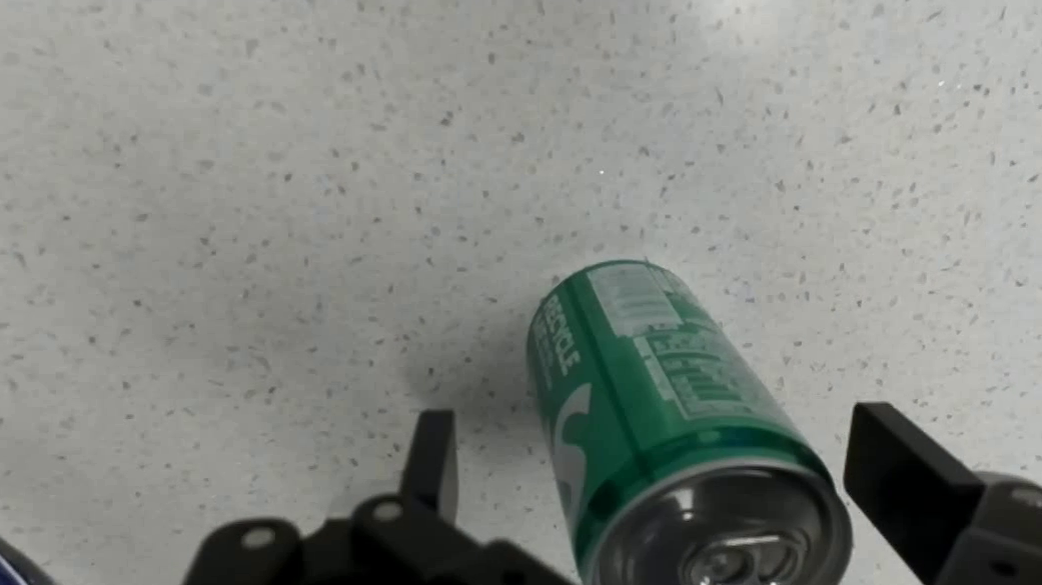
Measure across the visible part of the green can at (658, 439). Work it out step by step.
True size ≈ 5.3 cm
Edge pixels: (553, 465), (781, 409)
Size in the image = sqrt((781 - 553)^2 + (465 - 409)^2) = 235 px
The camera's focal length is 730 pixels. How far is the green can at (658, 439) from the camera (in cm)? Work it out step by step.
Depth = focal length * true size / size in the image = 730 * 5.3 / 235 = 16.5 cm
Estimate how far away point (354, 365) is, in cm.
23.7
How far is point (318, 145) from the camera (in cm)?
20.6
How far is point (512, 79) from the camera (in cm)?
20.2
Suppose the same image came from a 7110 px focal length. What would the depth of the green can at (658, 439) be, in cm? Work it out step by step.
Depth = focal length * true size / size in the image = 7110 * 5.3 / 235 = 160.4 cm
